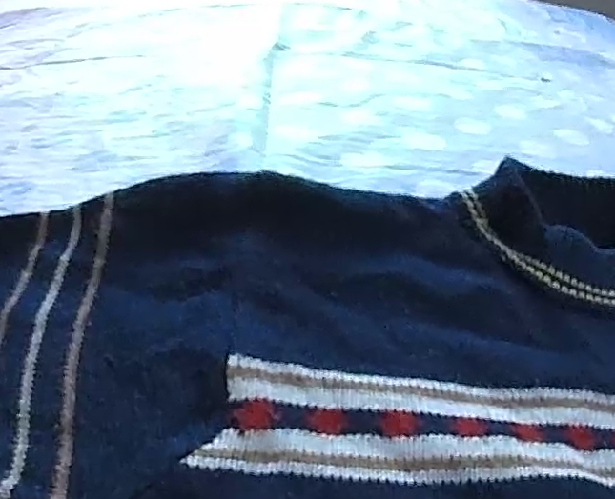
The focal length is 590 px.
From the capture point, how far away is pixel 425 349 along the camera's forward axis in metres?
0.22

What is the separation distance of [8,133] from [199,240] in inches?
9.19

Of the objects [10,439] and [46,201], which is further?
[46,201]

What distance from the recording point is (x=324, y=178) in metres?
0.35

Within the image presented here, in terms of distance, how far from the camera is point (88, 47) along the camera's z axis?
578mm

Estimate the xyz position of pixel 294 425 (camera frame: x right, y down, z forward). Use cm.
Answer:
(-0.4, 5.8, 18.7)

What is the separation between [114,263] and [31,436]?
10.0 centimetres

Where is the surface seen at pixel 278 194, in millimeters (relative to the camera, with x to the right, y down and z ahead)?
(-13, -26, 280)

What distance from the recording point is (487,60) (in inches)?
23.95

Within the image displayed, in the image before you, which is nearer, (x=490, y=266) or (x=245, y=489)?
(x=245, y=489)

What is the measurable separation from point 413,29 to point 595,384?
0.56 m

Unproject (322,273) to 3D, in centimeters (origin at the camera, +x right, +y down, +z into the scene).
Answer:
(0.7, 1.0, 25.4)

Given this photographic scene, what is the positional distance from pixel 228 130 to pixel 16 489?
287 millimetres

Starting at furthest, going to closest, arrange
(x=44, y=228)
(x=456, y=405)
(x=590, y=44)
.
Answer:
(x=590, y=44)
(x=44, y=228)
(x=456, y=405)

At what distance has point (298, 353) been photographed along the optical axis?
8.36 inches

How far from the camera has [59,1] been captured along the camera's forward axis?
81.8 cm

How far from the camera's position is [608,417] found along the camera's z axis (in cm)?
20.3

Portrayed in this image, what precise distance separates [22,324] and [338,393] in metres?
0.14

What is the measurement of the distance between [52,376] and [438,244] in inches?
7.29

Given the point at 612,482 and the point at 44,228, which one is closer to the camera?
the point at 612,482

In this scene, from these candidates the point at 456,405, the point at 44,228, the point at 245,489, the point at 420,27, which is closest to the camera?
the point at 245,489

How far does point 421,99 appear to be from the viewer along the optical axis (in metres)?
0.48

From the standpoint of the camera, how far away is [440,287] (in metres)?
0.26
